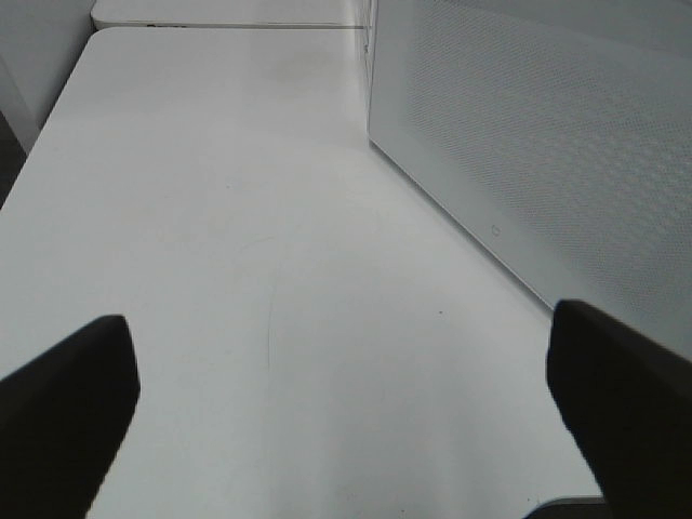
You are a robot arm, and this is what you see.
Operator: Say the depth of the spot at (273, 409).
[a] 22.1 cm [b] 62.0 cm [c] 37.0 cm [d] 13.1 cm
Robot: [c] 37.0 cm
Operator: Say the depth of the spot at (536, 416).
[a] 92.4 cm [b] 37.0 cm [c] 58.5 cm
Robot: [b] 37.0 cm
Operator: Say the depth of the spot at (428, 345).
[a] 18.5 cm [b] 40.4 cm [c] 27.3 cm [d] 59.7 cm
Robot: [b] 40.4 cm
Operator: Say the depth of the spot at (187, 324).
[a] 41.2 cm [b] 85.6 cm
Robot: [a] 41.2 cm
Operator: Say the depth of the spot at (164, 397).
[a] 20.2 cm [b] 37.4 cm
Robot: [b] 37.4 cm
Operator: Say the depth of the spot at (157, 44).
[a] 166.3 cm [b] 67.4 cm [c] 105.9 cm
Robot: [b] 67.4 cm
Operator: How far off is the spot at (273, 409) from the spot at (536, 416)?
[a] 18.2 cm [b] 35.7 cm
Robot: [a] 18.2 cm
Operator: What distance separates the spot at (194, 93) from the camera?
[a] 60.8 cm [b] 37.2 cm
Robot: [a] 60.8 cm
